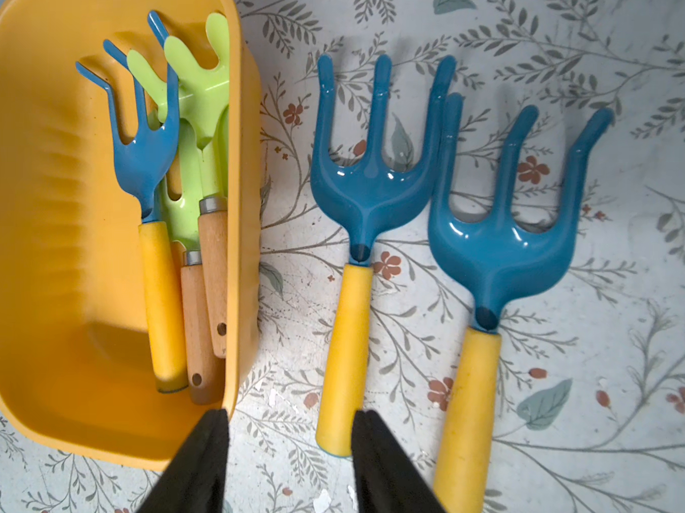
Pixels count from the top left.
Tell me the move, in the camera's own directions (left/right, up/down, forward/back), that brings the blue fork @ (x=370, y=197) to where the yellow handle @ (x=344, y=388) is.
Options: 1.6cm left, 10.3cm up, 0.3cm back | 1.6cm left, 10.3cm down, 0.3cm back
1.6cm left, 10.3cm down, 0.3cm back
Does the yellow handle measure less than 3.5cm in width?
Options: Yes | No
Yes
